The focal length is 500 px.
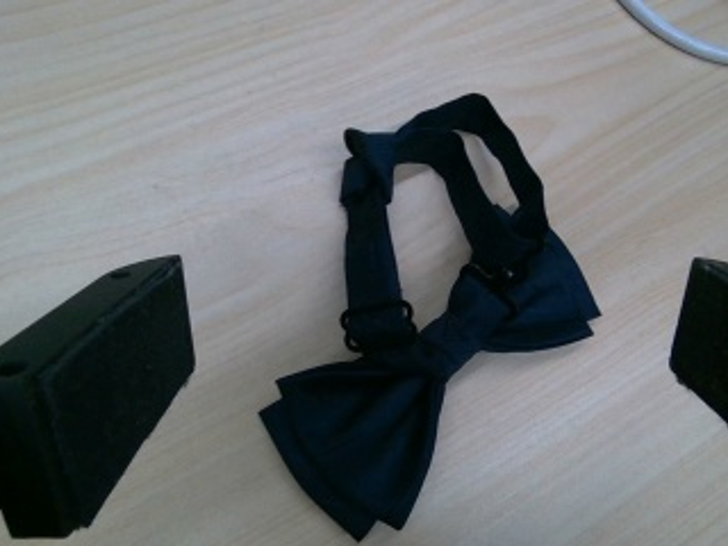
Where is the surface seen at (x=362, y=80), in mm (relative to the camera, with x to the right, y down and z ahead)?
(0, -72, 186)

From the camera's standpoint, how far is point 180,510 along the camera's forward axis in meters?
0.150

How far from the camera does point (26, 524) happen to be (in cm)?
6.4

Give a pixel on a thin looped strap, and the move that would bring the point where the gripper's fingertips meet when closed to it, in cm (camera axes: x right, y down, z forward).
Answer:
(451,171), offset (1.4, -3.9, 6.8)

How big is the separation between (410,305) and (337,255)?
0.030m

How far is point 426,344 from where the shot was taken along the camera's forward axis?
0.156 meters

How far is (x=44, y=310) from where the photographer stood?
15.7 cm

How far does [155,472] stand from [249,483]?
0.090 feet

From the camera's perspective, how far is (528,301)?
16.6 centimetres

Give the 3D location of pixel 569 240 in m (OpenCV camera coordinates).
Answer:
(0.078, -0.012, 0.181)

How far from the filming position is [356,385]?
0.158 m

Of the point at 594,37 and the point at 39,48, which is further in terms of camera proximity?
the point at 594,37

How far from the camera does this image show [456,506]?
157 millimetres

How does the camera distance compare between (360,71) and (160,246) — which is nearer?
(160,246)

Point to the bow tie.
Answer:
[433, 342]

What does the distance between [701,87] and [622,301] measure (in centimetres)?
10.7

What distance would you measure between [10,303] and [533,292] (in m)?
0.166

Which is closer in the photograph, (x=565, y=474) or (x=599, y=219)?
(x=565, y=474)

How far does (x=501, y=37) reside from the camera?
197mm
